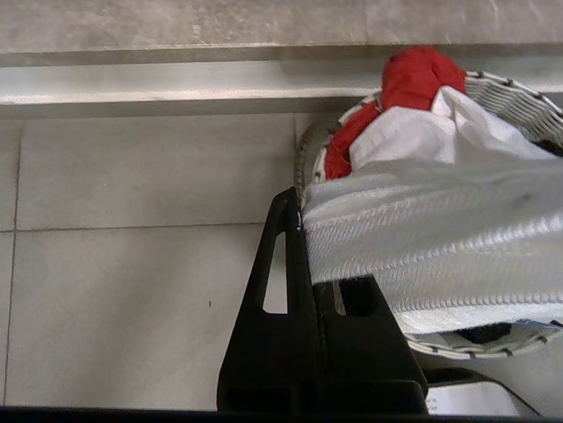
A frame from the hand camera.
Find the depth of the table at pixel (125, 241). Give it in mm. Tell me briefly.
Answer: I don't see the table anywhere in the frame.
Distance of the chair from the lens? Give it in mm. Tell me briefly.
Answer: There isn't a chair in this view.
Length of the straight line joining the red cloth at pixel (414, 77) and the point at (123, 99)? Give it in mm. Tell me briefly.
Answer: ~573 millimeters
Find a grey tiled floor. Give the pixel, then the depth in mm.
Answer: (127, 175), 786 millimeters
